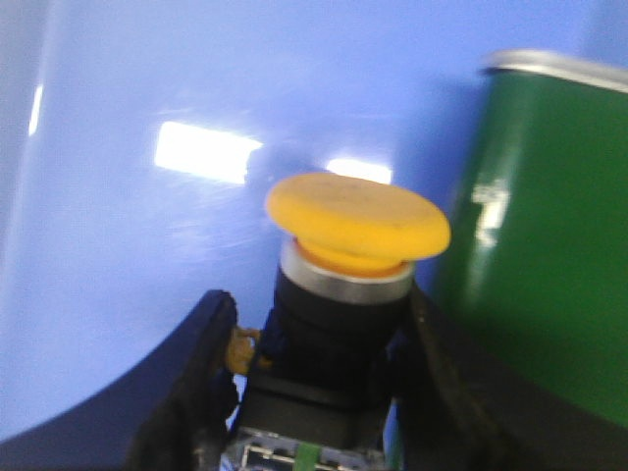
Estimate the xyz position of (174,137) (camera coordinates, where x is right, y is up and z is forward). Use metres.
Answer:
(-0.061, 0.034, 0.211)

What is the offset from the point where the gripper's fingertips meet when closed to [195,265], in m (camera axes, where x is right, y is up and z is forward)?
(-0.053, 0.011, 0.101)

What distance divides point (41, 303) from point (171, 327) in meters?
0.06

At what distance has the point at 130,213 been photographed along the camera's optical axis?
21.4cm

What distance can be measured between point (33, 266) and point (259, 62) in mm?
133

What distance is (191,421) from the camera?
0.06 m

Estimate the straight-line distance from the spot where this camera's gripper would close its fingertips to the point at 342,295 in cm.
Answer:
2.6

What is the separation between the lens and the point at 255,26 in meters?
0.21

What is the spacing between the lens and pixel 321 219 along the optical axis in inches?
3.95

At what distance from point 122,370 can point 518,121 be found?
0.635 feet

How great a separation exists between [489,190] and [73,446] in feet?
0.43

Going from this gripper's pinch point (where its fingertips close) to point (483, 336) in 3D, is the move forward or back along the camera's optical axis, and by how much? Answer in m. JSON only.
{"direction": "forward", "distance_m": 0.035}

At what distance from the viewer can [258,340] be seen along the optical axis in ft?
0.37

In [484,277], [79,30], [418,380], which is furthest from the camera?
[79,30]

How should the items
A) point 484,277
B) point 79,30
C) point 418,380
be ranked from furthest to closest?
point 79,30, point 484,277, point 418,380

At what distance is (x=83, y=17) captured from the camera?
20.3 cm

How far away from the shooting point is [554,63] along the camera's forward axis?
0.466 ft

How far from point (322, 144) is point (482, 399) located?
157mm

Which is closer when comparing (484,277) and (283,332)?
(283,332)

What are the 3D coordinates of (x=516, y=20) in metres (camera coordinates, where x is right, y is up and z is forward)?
(0.085, 0.082, 0.205)

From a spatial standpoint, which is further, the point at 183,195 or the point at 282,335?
the point at 183,195

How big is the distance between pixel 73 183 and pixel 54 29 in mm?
63

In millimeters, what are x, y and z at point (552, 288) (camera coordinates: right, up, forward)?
(73, -22, 150)

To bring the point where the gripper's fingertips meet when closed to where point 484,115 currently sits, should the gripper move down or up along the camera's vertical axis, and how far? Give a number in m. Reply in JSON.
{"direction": "up", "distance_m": 0.066}

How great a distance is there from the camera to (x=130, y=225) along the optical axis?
0.704 feet

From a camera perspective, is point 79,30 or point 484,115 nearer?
point 484,115

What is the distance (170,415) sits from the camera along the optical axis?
6.8 centimetres
